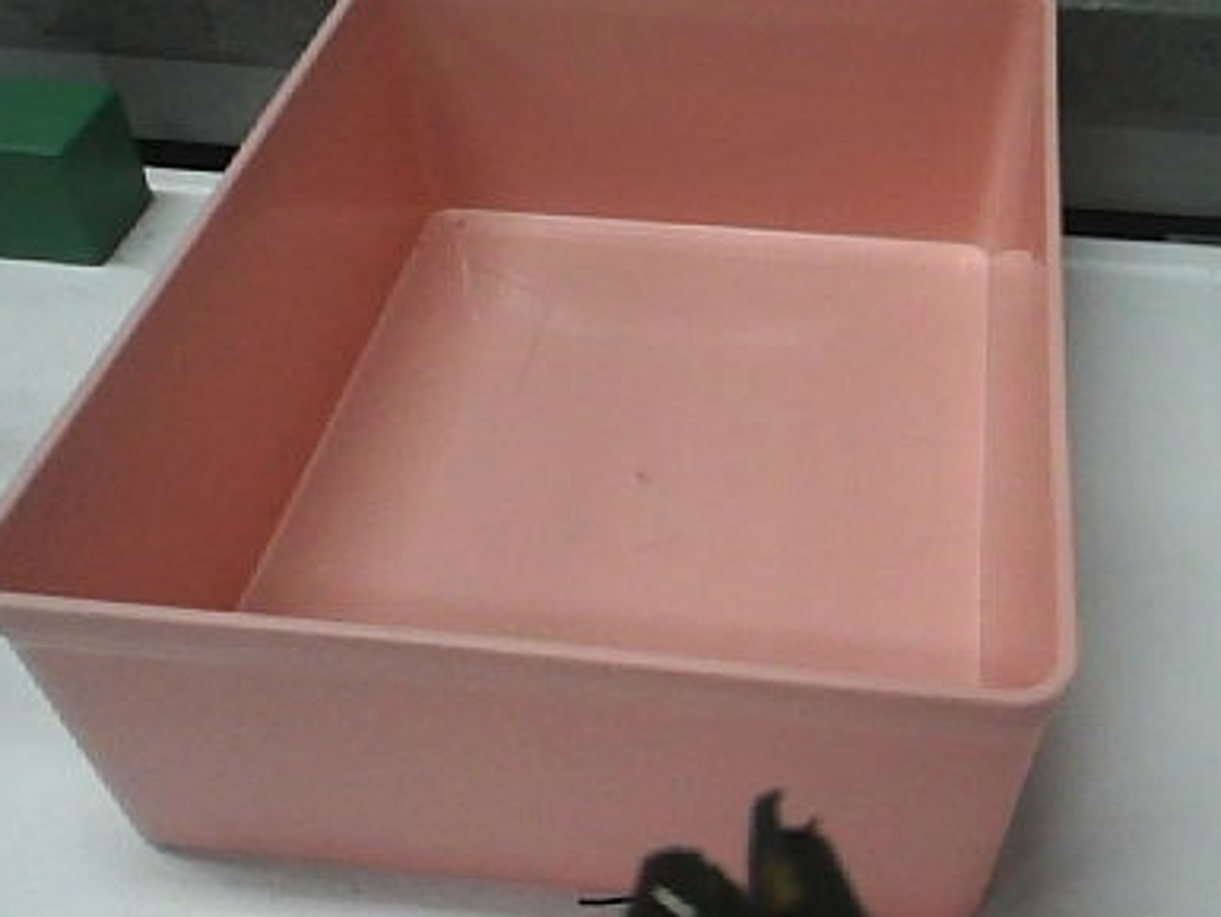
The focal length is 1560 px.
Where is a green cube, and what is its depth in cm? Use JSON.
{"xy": [42, 153], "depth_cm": 55.8}
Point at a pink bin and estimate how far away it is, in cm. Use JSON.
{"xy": [566, 471], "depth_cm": 50.4}
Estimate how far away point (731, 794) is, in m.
0.35
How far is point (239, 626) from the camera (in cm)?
32.6
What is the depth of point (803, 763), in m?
0.34
